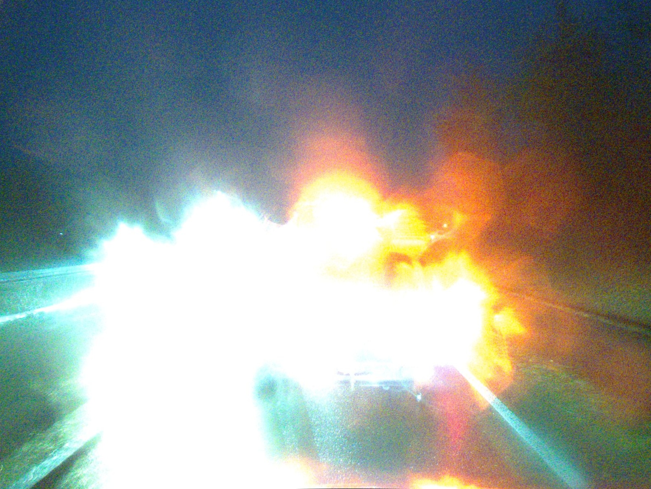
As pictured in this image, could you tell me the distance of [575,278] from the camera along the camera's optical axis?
1999cm

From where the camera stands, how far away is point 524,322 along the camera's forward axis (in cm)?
1171

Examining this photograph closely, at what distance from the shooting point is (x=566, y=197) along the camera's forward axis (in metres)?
24.8

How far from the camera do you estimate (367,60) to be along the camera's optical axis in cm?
523

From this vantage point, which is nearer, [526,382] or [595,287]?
[526,382]

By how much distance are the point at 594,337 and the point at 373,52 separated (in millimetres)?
6590

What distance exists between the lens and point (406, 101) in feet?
17.0

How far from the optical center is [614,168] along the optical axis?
20.3m

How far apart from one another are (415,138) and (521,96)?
21717 millimetres

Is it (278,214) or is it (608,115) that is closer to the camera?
(278,214)

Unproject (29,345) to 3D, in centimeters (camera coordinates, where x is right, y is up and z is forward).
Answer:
(-410, -134, 927)

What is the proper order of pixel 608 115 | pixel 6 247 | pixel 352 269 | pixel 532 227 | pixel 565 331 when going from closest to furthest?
pixel 352 269 < pixel 565 331 < pixel 608 115 < pixel 532 227 < pixel 6 247

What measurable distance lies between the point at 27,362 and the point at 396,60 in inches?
225

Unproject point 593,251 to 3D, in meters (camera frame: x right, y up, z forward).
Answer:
(8.95, -0.22, 21.63)

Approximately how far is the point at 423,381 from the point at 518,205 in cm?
2750

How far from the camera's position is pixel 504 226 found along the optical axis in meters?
32.0

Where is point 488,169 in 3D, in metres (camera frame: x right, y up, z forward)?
(9.02, 3.98, 36.15)

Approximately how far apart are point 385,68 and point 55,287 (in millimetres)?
13962

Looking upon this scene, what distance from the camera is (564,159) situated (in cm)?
2423

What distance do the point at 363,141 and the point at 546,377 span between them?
10.9 ft

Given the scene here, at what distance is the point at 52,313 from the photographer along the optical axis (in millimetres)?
12982

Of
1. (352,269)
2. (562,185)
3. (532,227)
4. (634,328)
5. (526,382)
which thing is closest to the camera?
(352,269)

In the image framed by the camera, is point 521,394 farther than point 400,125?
Yes
